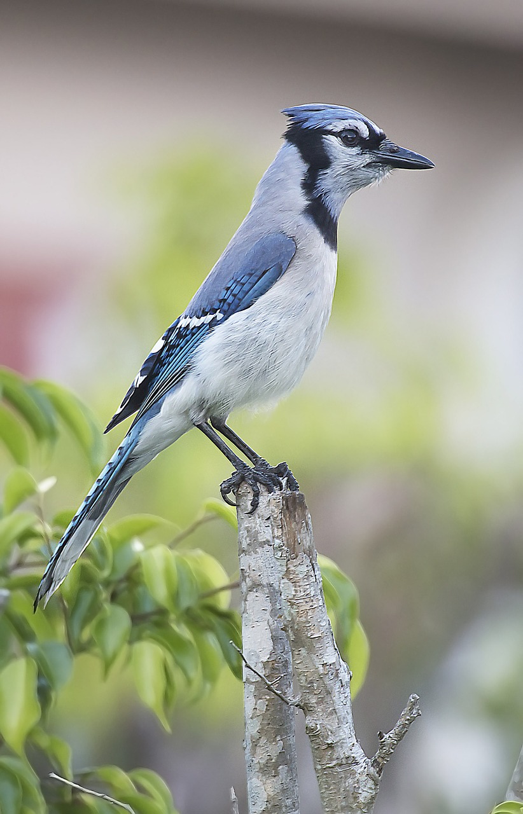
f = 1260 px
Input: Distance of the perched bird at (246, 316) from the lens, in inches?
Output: 20.3 in.
